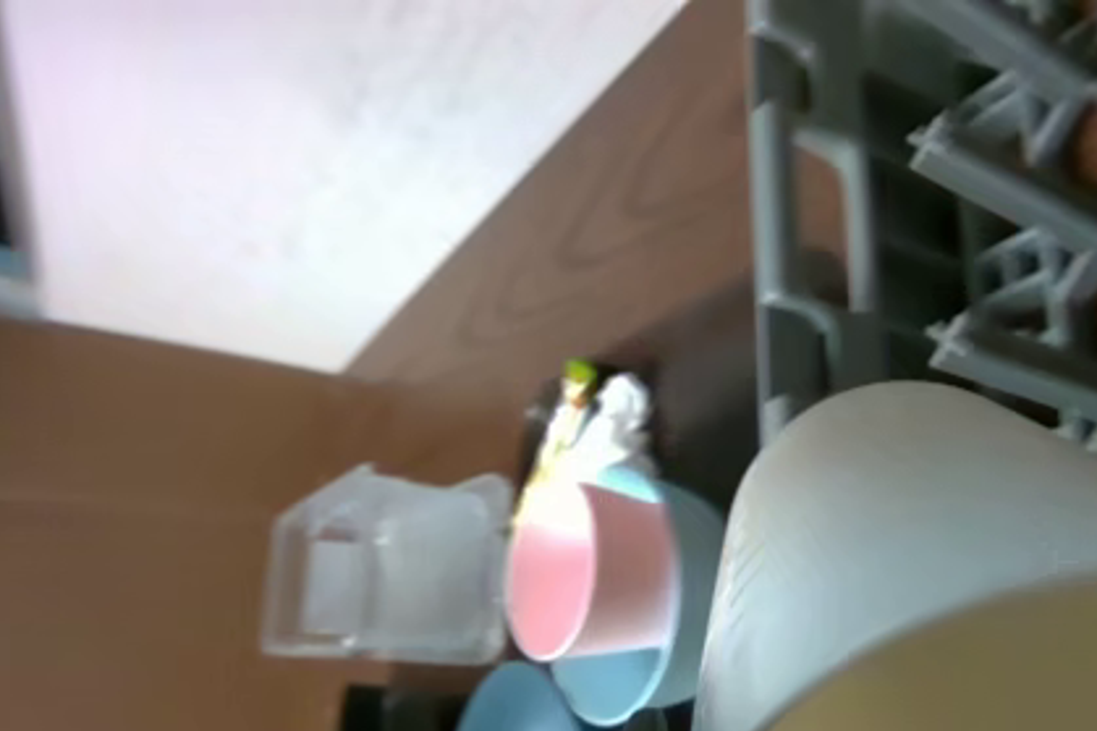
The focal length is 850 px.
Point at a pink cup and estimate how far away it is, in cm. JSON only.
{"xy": [595, 522], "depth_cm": 33.8}
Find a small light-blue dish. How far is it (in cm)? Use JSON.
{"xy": [619, 682], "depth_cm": 40.1}
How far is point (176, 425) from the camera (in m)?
1.086
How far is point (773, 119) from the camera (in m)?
0.256
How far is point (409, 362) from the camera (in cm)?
89.4
